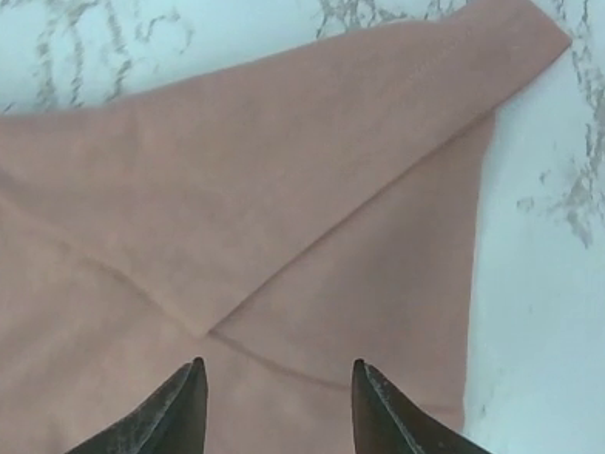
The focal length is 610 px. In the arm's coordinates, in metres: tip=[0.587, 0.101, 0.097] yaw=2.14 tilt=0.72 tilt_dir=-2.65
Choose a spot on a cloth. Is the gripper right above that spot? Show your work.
Cloth: pixel (8, 274)
Going straight down, the gripper lands at: (265, 317)
Offset right in the picture: about -0.095 m
Offset up in the picture: about 0.018 m
Picture right, in the arm's axes = (cos(yaw), sin(yaw)) = (cos(2.14), sin(2.14)) = (-0.539, 0.842)
Picture up, in the arm's axes = (-sin(yaw), cos(yaw)) = (-0.842, -0.539)
Move = offset right * picture right + offset up * picture up = -0.095 * (-0.539, 0.842) + 0.018 * (-0.842, -0.539) = (0.036, -0.090) m
New position = tip + move = (0.587, 0.101) + (0.036, -0.090) = (0.623, 0.011) m
Distance to move = sqrt(0.036^2 + (-0.090)^2) = 0.097 m
Lined up (within 0.02 m)? 0.097 >= 0.02, so no
